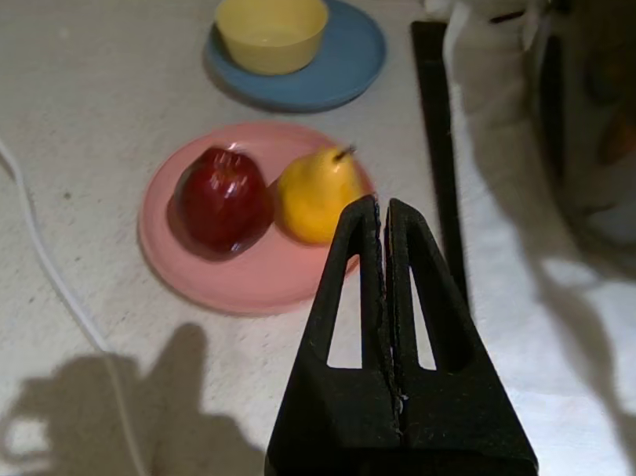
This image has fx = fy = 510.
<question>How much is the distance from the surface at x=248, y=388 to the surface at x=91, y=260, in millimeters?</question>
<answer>~159 millimeters</answer>
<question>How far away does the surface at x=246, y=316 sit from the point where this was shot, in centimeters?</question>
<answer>I'd estimate 37.0 centimeters.</answer>
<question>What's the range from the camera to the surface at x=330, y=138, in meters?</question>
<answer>I'd say 0.468 meters.</answer>
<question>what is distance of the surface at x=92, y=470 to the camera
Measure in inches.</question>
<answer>The surface at x=92, y=470 sits about 12.2 inches away.</answer>
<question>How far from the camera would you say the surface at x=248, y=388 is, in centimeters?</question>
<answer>The depth is 34.2 centimeters.</answer>
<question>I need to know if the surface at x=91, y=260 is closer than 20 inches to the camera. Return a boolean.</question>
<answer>true</answer>
